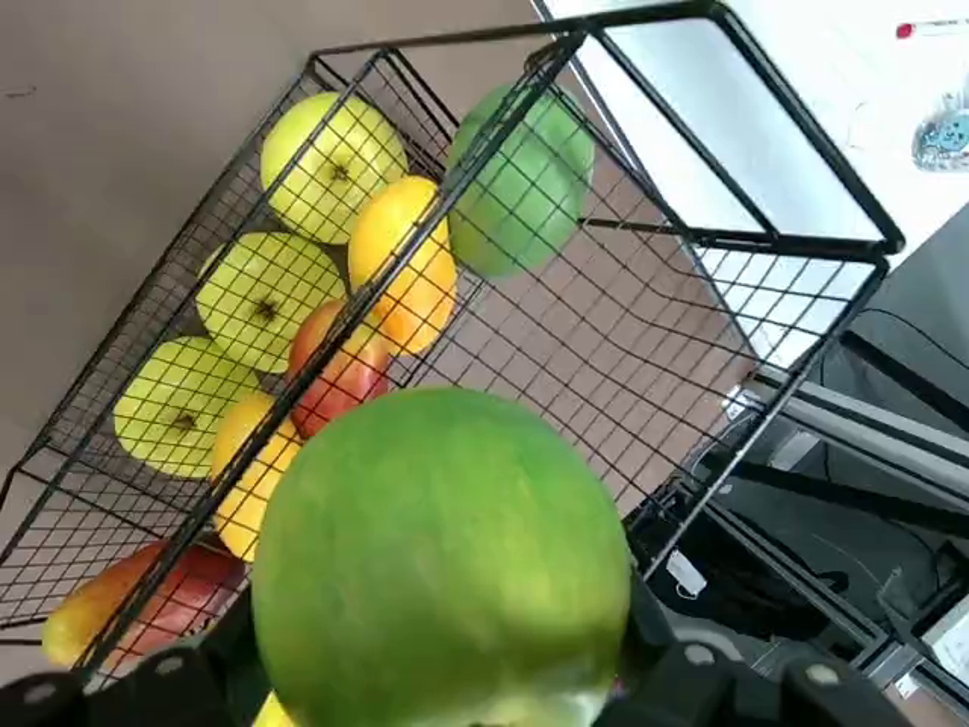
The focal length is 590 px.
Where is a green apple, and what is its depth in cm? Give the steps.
Position in the image: (185, 397)
Edge pixels: (148, 463), (214, 345)
Span in pixels = sqrt((214 - 148)^2 + (463 - 345)^2) = 135 px
Actual span: about 10.2 cm
Distance from the camera = focal length * actual span / span in pixels = 590 * 10.2 / 135 = 44.6 cm
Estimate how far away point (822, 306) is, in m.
0.719
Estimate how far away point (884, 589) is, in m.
1.212
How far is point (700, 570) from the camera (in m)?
1.365
